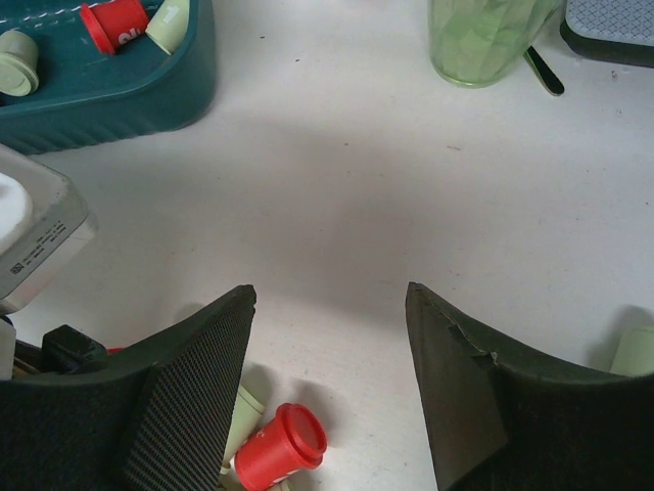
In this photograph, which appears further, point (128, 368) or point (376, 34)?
point (376, 34)

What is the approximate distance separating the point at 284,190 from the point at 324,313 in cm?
8.9

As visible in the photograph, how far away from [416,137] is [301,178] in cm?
8.4

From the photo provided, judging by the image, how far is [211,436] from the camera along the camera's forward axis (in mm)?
102

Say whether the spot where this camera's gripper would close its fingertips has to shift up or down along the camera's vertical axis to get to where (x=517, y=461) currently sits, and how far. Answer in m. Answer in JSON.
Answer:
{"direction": "down", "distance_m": 0.016}

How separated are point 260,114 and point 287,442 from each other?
0.220 meters

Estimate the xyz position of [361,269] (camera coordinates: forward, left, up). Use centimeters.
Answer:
(25.5, -2.0, -1.4)

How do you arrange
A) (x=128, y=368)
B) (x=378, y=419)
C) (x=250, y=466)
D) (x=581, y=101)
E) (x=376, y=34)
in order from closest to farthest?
(x=128, y=368) < (x=250, y=466) < (x=378, y=419) < (x=581, y=101) < (x=376, y=34)

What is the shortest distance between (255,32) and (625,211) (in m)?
0.295

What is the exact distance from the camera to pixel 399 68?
0.295 metres

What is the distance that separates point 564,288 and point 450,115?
0.137 meters

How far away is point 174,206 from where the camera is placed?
0.282 metres

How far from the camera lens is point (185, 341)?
3.61 inches

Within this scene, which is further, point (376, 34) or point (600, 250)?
point (376, 34)

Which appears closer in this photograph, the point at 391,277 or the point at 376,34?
the point at 391,277

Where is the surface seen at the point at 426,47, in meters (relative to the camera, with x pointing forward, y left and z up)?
(0.298, -0.072, 0.150)

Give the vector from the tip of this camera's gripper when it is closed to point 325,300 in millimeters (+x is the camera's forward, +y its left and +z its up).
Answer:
(103, -3, -15)

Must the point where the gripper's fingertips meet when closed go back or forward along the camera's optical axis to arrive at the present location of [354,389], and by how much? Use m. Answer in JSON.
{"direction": "forward", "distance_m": 0.087}

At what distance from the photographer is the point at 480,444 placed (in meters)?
0.075

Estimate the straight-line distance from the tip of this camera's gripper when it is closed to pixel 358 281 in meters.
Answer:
0.107

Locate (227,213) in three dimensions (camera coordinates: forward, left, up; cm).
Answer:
(27.6, 7.1, 2.4)

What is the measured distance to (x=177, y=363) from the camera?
82 millimetres

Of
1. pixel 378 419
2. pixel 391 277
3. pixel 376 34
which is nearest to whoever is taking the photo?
pixel 378 419

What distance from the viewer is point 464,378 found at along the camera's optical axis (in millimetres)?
83

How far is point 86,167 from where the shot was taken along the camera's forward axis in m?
0.299

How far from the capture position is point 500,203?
258 mm

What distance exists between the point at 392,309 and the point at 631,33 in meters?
0.212
